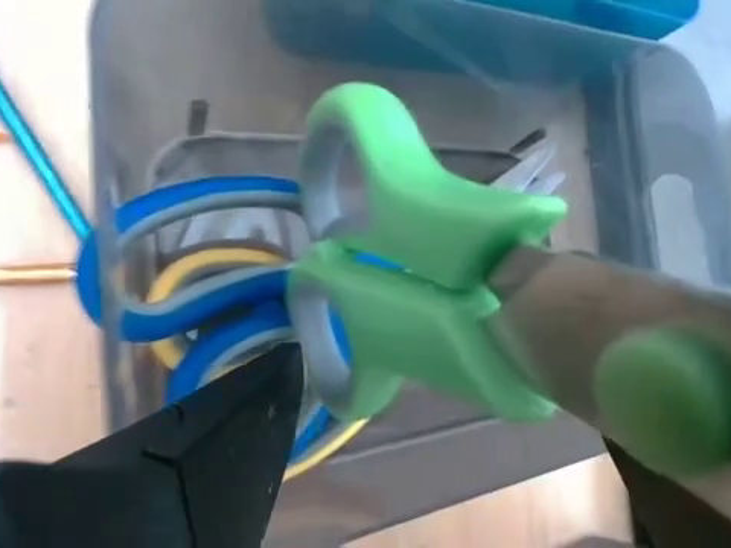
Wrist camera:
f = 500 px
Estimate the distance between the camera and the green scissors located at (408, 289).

~7.8 cm.

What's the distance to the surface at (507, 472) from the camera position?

~20.7 cm.

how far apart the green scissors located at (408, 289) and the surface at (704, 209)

~18.5 cm.

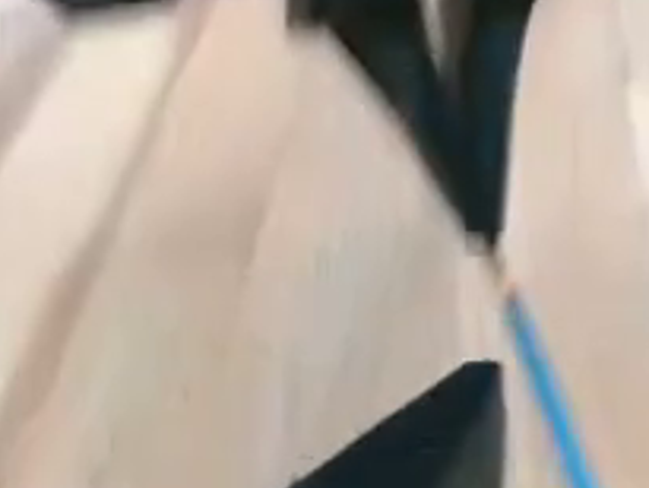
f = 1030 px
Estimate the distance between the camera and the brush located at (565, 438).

~29.8 cm.

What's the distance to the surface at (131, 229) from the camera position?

~36.9 cm.

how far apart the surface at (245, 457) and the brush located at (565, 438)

~9.1 cm.

